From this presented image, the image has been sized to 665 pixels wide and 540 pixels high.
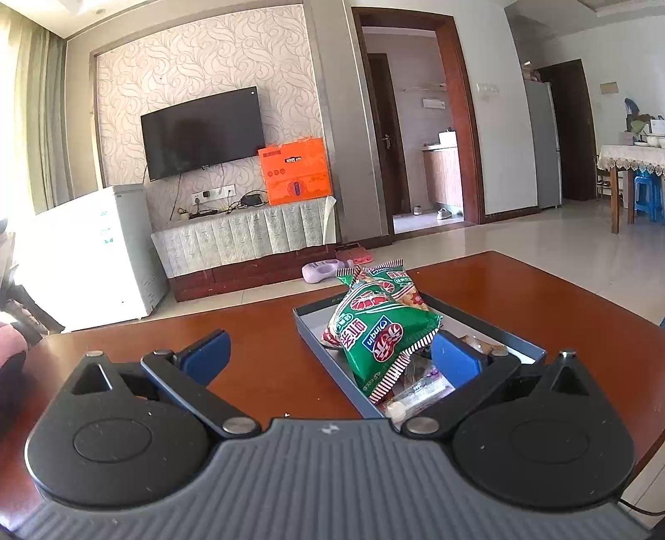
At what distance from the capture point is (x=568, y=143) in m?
2.990

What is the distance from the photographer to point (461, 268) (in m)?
0.607

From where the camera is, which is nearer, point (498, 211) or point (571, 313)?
point (571, 313)

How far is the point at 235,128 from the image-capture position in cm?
207.2

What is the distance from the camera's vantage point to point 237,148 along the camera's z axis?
6.946ft

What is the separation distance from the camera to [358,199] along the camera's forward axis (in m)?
2.407

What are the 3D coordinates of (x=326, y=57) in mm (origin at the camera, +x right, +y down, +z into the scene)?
(-46, -1581, 2077)

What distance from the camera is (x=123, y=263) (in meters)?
1.604

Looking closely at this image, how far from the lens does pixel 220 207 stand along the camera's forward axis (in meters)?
2.262

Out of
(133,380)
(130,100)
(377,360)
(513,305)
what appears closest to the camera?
(133,380)

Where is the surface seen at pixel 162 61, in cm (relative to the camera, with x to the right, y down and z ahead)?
(-137.5, -159.0, 184.2)

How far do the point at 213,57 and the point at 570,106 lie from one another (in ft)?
14.008

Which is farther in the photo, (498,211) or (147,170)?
(498,211)

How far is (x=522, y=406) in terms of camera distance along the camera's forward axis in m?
0.061

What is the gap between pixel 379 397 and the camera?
28.1 centimetres

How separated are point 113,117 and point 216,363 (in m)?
2.747

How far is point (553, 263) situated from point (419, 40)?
3.359 metres

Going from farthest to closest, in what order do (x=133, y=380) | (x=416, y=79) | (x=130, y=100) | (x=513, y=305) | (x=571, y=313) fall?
(x=416, y=79) → (x=130, y=100) → (x=513, y=305) → (x=571, y=313) → (x=133, y=380)

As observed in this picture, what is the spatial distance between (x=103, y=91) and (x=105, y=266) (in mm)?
1553

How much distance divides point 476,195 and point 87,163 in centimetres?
347.9

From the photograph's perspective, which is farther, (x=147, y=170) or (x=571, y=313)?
(x=147, y=170)

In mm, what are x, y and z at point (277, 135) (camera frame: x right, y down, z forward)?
(-418, -938, 2214)

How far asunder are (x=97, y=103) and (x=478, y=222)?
3.616 m
